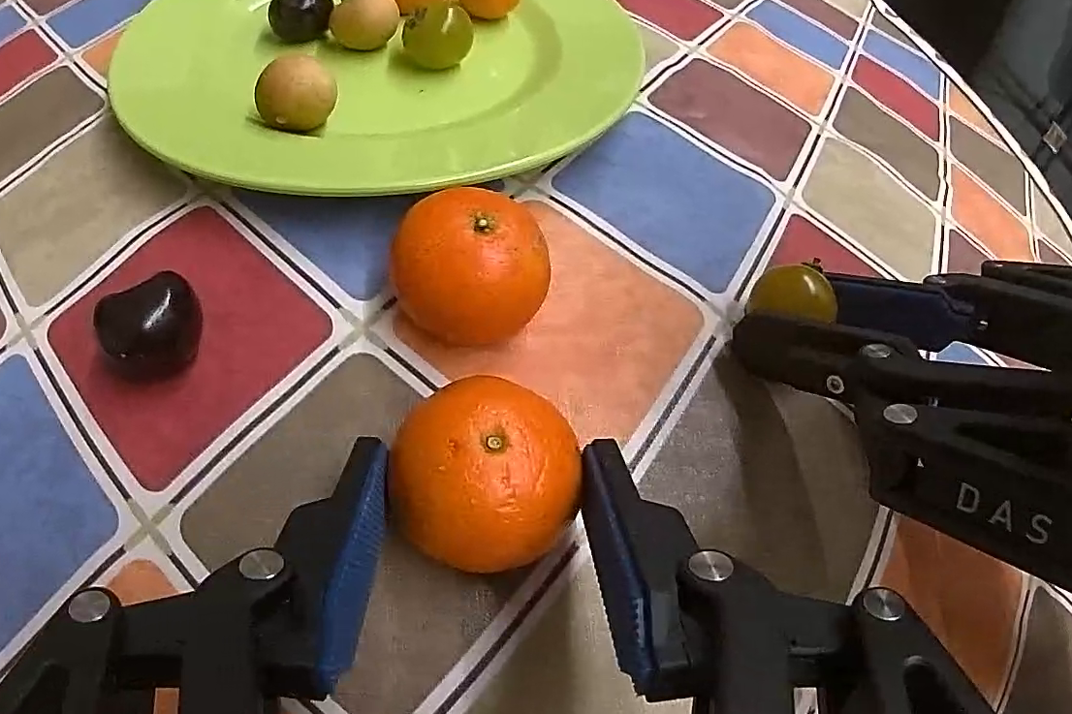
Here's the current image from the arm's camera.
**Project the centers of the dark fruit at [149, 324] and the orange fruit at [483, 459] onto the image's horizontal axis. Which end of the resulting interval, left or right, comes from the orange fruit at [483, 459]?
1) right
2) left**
1

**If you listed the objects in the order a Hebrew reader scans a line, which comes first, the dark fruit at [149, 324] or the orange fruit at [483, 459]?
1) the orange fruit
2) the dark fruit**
1

